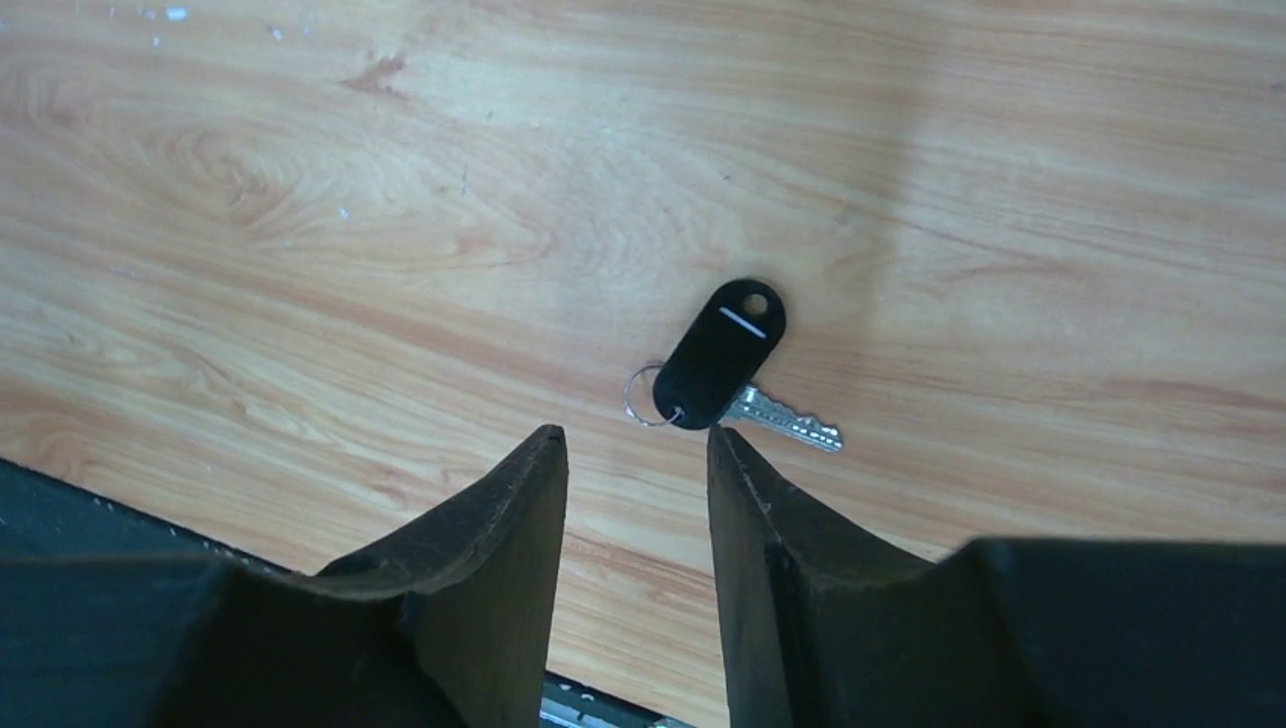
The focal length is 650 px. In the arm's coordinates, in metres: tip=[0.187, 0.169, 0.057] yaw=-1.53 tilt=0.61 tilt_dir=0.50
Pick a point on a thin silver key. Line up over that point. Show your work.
Thin silver key: pixel (752, 408)
Spot straight below the gripper: (661, 376)
Error right in the image ≈ 0.026 m
Error up in the image ≈ -0.009 m
Image right, in the arm's axes = (cos(yaw), sin(yaw)) = (cos(-1.53), sin(-1.53)) = (0.041, -0.999)
Image up, in the arm's axes = (-sin(yaw), cos(yaw)) = (0.999, 0.041)
Move = error right × image right + error up × image up = 0.026 × (0.041, -0.999) + (-0.009) × (0.999, 0.041) = (-0.008, -0.026) m
Target = tip + move = (0.187, 0.169) + (-0.008, -0.026) = (0.179, 0.143) m
Length of the move = √((-0.008)² + (-0.026)²) = 0.027 m
Lined up before the move (within 0.02 m)? 0.027 ≥ 0.02, so no
